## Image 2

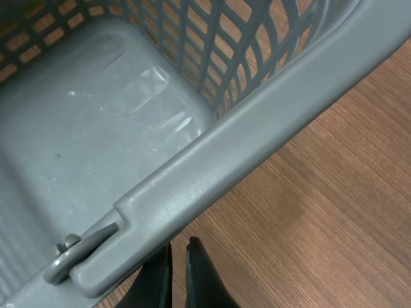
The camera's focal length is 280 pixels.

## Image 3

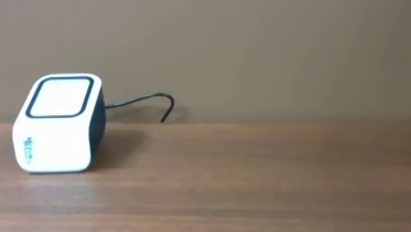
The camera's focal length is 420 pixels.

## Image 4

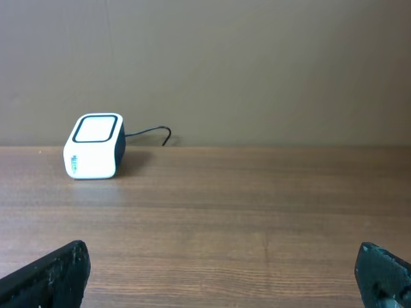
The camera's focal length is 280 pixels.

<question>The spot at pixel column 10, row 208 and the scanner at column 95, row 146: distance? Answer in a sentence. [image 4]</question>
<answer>My estimate is 0.153 m.</answer>
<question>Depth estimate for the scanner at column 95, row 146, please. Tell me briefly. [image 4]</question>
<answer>0.495 m from the camera.</answer>
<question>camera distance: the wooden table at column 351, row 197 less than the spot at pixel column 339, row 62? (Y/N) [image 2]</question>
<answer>N</answer>
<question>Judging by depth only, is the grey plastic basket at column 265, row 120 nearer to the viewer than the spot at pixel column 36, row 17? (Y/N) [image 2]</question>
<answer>Y</answer>
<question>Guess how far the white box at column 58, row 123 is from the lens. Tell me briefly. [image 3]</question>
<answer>Estimated at 0.504 m.</answer>
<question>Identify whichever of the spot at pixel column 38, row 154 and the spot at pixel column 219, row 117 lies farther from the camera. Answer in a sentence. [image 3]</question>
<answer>The spot at pixel column 219, row 117, it's more distant.</answer>
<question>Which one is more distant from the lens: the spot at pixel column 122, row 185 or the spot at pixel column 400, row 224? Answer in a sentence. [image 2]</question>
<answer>The spot at pixel column 400, row 224 sits farther back.</answer>
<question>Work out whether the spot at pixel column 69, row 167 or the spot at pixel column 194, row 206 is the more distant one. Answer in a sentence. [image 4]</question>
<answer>The spot at pixel column 69, row 167 is the more distant one.</answer>
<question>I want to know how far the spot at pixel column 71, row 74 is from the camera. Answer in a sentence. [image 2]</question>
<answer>The spot at pixel column 71, row 74 sits about 0.328 m away.</answer>
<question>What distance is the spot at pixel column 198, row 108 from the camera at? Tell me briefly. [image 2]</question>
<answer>Estimated at 0.331 m.</answer>
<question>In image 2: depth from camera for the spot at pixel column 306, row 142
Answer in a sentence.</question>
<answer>The depth is 0.377 m.</answer>
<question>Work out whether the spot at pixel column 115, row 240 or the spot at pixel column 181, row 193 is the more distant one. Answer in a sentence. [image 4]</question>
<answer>It would be the spot at pixel column 181, row 193.</answer>
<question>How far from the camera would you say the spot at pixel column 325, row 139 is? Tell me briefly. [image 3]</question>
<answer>Depth: 0.561 m.</answer>
